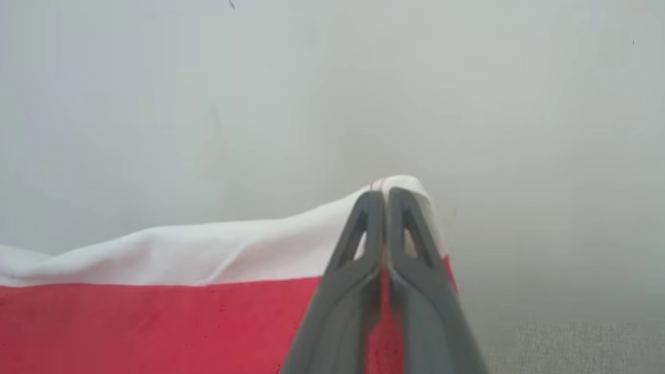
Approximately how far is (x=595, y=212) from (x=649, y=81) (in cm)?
13.5

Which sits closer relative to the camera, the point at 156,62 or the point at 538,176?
the point at 538,176

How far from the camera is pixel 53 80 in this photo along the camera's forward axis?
0.653 metres

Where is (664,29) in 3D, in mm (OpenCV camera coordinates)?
(251, -121, 292)

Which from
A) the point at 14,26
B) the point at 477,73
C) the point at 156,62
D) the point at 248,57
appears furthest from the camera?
the point at 14,26

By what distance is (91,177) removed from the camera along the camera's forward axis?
2.414 ft

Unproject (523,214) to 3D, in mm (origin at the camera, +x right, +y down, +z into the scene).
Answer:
(199, 29, 428)

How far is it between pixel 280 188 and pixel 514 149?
0.967ft

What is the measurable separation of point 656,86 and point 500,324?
0.231 meters

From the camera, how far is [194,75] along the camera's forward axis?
533mm

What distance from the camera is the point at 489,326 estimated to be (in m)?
0.313

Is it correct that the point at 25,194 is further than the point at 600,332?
Yes

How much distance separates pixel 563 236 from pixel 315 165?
0.288 meters

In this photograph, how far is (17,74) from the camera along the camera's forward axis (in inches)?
26.94

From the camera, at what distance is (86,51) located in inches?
23.43

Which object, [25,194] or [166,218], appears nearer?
[166,218]

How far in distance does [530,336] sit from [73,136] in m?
0.685

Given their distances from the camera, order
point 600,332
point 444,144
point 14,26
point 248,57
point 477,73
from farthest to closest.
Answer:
point 14,26
point 248,57
point 444,144
point 477,73
point 600,332

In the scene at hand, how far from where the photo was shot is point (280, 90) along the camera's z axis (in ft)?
1.600

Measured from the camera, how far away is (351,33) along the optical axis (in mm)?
416

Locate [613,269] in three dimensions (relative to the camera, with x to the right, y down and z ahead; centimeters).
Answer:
(29.2, 8.6, 41.1)

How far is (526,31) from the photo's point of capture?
13.44 inches

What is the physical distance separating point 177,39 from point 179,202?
247mm
